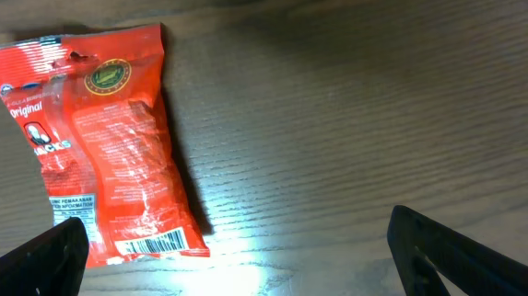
Question: Were the printed barcode located at (x=169, y=242) and the red stick packet located at (x=76, y=83) swapped, would the camera then see the red stick packet located at (x=76, y=83) to the right or left of the printed barcode located at (x=169, y=242)? Format: JSON
Answer: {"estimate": "right"}

Question: If a scanner swept across the photo starting from its right edge, which would it reach first, the red stick packet located at (x=76, y=83) or the printed barcode located at (x=169, y=242)? Format: JSON
Answer: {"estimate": "the printed barcode"}

